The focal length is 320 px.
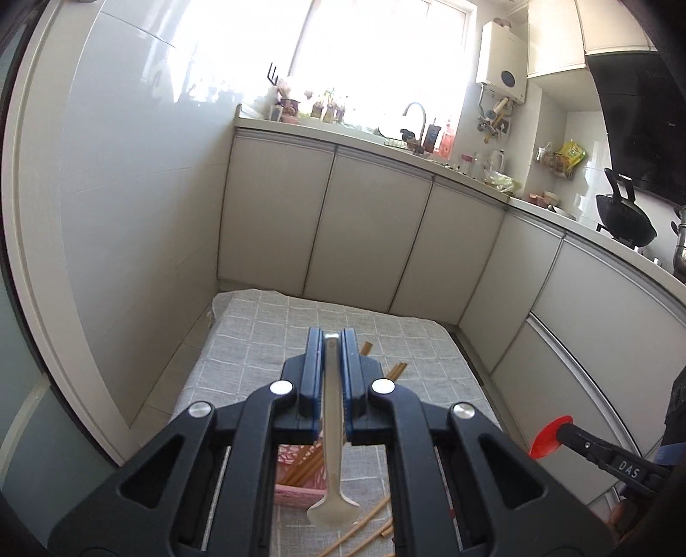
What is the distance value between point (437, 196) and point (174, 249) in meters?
0.934

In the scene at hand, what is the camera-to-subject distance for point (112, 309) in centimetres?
40.2

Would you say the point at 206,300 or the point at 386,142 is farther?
the point at 386,142

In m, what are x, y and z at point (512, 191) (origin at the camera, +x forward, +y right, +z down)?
(1.092, 0.942, -0.408)

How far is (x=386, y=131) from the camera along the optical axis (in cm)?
119.8

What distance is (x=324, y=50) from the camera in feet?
3.863

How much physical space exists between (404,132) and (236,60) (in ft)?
2.927

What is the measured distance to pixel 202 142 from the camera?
639 millimetres

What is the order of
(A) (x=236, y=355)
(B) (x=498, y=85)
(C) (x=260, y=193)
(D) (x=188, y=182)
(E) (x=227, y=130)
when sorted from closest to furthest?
1. (A) (x=236, y=355)
2. (D) (x=188, y=182)
3. (E) (x=227, y=130)
4. (C) (x=260, y=193)
5. (B) (x=498, y=85)

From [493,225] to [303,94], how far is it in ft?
3.906

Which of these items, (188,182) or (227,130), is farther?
(227,130)

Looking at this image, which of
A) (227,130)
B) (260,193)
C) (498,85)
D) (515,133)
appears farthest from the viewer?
(515,133)

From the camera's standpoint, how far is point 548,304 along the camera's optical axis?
67.1cm

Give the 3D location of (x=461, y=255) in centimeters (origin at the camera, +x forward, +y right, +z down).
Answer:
(105.7, 57.0, -6.7)

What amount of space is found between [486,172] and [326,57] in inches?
45.10

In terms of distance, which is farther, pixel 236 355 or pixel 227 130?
pixel 227 130

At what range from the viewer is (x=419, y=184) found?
93.5cm

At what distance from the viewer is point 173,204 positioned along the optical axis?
0.593m

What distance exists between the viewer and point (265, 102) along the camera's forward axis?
105.3 centimetres

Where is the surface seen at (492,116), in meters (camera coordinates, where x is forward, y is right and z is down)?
(1.193, 0.994, -0.940)

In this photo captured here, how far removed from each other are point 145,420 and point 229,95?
997 millimetres

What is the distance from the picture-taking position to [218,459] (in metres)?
0.051

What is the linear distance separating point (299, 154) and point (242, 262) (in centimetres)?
48.3
